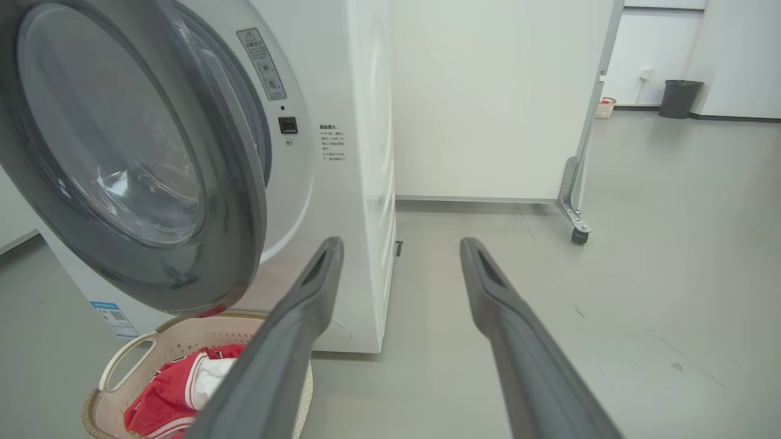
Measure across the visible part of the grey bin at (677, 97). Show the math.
True size ≈ 25.0 cm
Edges: (663, 95), (694, 101)
Size in pixels = √((694 − 663)² + (101 − 95)²) = 32 px
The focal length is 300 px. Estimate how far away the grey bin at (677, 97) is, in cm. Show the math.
Depth = focal length × true size / size in pixels = 300 × 25.0 / 32 = 234.4 cm
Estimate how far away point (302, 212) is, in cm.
43.7
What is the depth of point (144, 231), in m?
0.426
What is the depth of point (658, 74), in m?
2.712
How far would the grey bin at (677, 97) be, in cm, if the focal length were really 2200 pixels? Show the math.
Depth = focal length × true size / size in pixels = 2200 × 25.0 / 32 = 1718.8 cm
